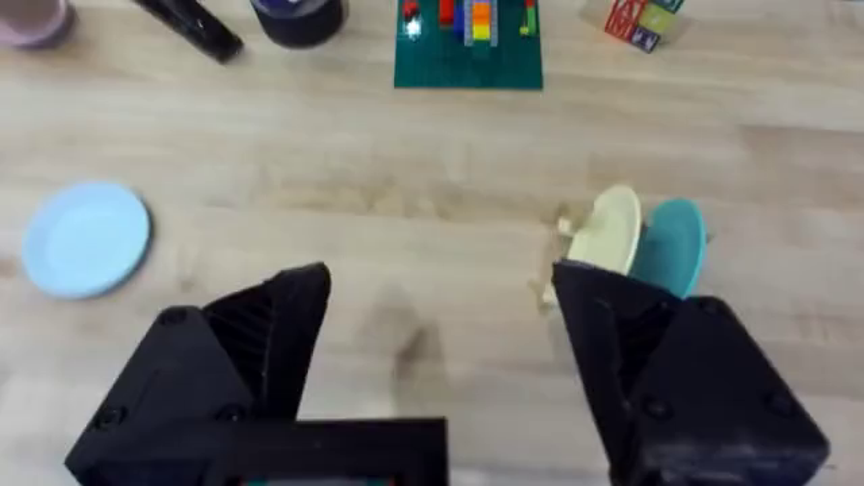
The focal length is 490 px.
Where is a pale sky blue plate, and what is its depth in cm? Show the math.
Position in the image: (85, 239)
Opposite edges: (22, 240), (151, 240)
Apparent size = 151 − 22 = 129 px
Actual size ≈ 12.4 cm
Distance from the camera = focal length × actual size ÷ apparent size = 490 × 12.4 ÷ 129 = 47.1 cm
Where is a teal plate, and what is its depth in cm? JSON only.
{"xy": [677, 243], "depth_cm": 39.4}
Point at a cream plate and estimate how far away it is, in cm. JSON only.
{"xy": [604, 236], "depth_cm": 40.9}
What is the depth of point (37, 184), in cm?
49.1
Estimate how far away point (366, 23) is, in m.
0.560
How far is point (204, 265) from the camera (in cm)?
46.7
